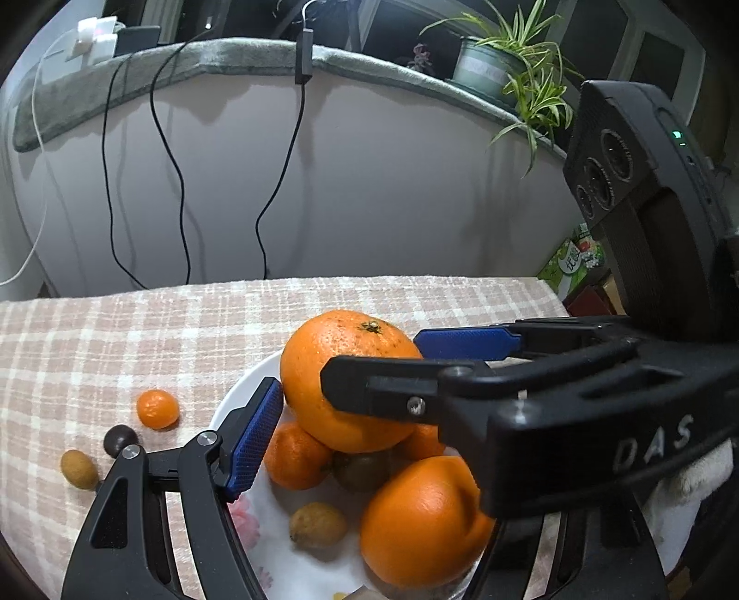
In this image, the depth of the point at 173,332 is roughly 17.6 centimetres.
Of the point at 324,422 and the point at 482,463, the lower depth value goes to the point at 482,463.
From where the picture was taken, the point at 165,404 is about 12.9 centimetres away.
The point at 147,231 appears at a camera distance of 31.0 centimetres.
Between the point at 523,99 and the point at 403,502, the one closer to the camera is the point at 403,502.
